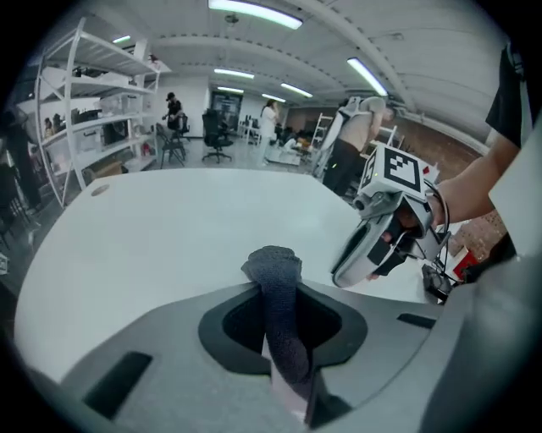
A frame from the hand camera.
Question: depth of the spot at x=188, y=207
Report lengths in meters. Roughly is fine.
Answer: 0.21

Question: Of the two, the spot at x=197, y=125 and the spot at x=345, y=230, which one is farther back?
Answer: spot at x=197, y=125

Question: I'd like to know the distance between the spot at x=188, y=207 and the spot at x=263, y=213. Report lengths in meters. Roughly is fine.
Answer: 0.14

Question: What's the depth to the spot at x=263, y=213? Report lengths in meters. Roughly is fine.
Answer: 0.25

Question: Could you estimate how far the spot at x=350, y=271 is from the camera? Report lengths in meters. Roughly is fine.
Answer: 0.13

